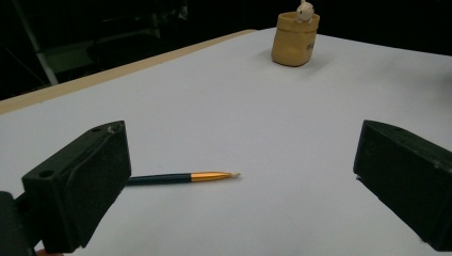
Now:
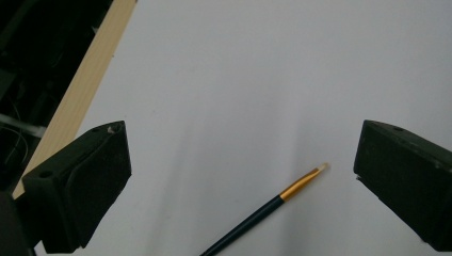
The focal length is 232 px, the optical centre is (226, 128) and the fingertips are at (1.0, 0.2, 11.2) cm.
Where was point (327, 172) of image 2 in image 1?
[238, 180]
